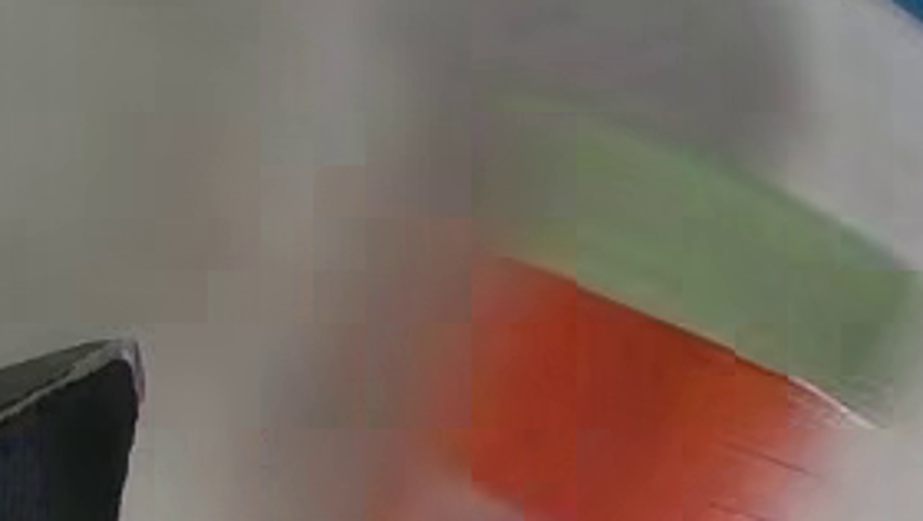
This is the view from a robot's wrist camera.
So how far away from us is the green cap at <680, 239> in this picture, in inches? 4.9 inches
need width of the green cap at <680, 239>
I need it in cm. 1.6 centimetres
